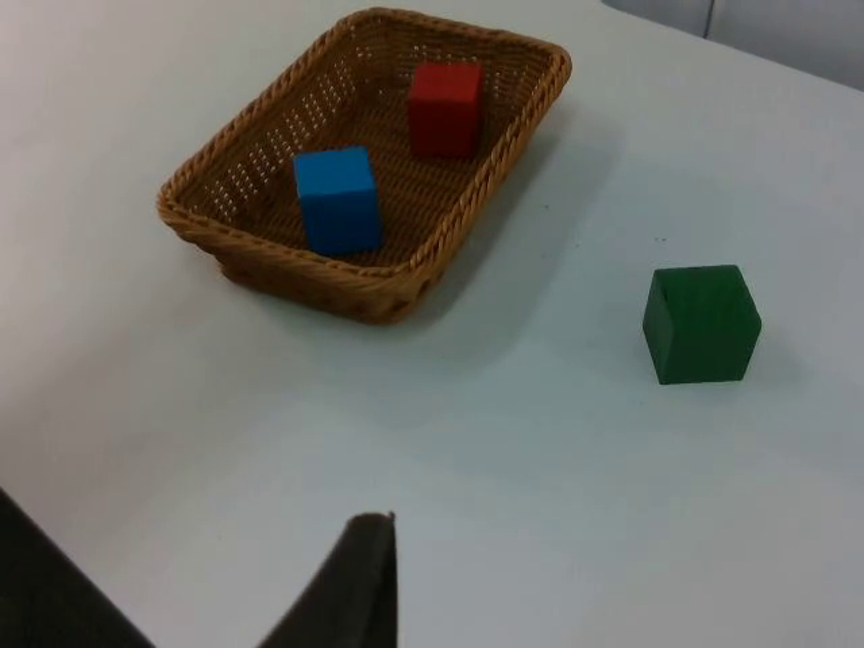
the green cube at (699, 324), width
Give it in centimeters. Round it.
=> 7 centimeters.
Find the depth of the blue cube at (338, 189). Give it in centimeters. Round it.
=> 53 centimeters.
Can you estimate how wide the red cube at (446, 91) actually is? Give it in centimeters. Round it.
=> 5 centimeters.
how wide the blue cube at (338, 189) is? Give it in centimeters. Round it.
=> 5 centimeters.
How long does the blue cube at (338, 189) measure from end to end? Give it in centimeters. Round it.
=> 7 centimeters.
Which one's further back, the green cube at (699, 324) or the red cube at (446, 91)?
=> The red cube.
How much distance separates the camera from the wicker basket at (230, 201)? Give it in centimeters. Round it.
=> 57 centimeters.
